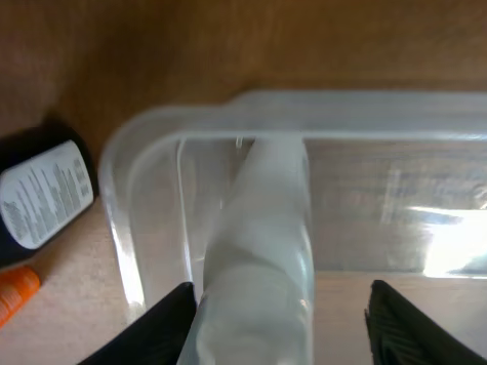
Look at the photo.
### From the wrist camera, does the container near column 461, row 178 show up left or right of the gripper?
Right

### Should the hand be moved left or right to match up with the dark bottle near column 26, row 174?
Left

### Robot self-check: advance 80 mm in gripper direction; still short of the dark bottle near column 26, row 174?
No

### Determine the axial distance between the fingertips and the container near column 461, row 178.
9.5 cm

